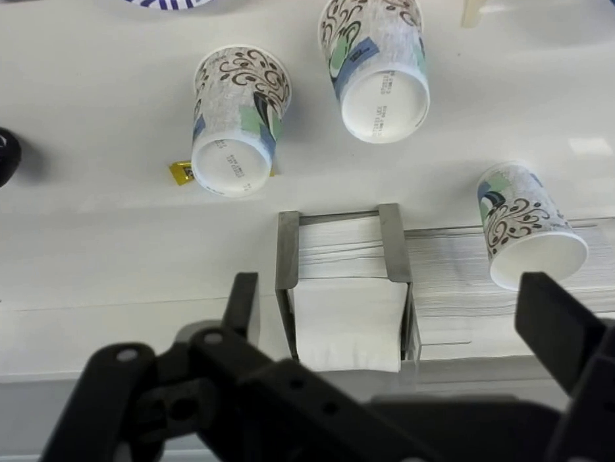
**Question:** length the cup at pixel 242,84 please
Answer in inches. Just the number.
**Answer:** 5.1

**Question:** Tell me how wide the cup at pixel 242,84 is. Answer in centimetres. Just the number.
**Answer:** 6.9

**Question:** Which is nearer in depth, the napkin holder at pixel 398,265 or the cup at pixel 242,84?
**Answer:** cup

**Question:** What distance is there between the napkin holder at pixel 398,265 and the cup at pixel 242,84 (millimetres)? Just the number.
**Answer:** 239

